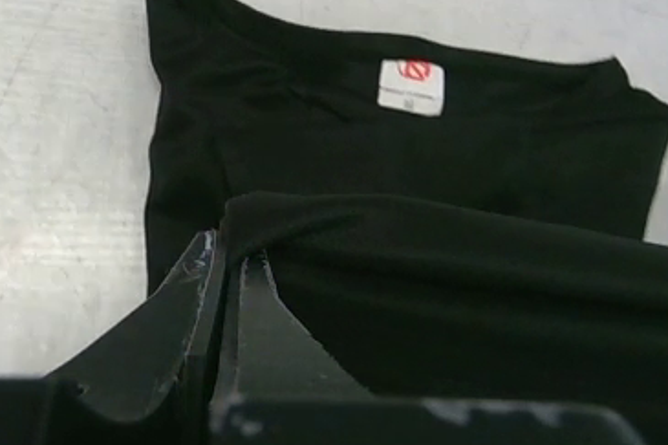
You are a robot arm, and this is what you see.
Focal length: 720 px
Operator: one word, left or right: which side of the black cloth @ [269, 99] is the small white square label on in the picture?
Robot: right
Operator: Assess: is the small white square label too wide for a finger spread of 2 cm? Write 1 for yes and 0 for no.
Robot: 1
